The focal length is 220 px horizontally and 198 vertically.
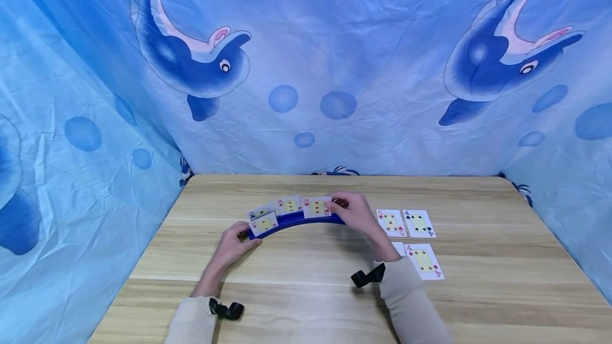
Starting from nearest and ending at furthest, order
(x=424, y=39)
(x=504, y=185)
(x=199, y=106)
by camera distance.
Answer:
(x=424, y=39), (x=199, y=106), (x=504, y=185)

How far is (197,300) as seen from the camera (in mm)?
403

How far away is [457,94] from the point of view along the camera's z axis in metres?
0.499

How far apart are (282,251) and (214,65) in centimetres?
48.8

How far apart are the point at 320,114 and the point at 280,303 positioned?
0.484 metres

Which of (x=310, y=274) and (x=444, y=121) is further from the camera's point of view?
(x=444, y=121)

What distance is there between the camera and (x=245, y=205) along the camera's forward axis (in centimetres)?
63.5

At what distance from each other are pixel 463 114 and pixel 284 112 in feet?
1.422

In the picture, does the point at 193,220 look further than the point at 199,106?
Yes

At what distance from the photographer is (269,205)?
1.681ft

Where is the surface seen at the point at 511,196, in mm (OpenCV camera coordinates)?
(577, 81, 639)

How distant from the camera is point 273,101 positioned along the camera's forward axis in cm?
53.7

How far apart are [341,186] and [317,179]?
8.0 cm

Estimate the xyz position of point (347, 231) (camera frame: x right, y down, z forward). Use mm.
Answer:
(92, 170, 567)

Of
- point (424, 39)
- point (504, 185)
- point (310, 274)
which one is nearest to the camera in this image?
point (424, 39)

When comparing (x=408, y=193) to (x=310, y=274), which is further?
(x=408, y=193)

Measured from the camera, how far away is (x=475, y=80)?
0.476 m

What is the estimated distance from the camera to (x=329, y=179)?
0.712 metres

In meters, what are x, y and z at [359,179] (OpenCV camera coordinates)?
(0.156, 0.030, 0.711)

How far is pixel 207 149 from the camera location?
664 mm

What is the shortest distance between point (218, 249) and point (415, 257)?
450 mm

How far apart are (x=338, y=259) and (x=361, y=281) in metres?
0.115

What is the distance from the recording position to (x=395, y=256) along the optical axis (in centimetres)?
39.8
